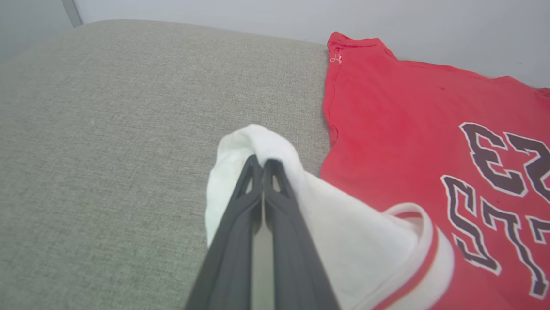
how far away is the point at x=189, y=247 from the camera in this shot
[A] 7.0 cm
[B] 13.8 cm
B
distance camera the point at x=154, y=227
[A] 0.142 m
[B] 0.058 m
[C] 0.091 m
A
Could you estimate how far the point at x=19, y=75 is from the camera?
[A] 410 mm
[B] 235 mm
B
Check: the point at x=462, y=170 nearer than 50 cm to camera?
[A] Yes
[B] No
A
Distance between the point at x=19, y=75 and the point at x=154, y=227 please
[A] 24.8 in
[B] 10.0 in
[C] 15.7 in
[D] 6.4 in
B
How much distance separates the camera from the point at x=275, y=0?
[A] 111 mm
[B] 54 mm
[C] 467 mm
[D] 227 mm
C
